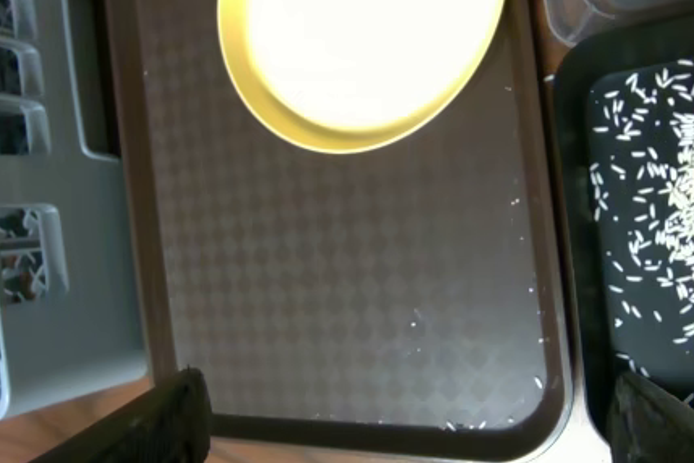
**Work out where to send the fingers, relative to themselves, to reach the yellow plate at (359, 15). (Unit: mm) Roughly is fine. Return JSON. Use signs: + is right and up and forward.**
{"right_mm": -27, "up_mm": 55, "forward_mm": 259}

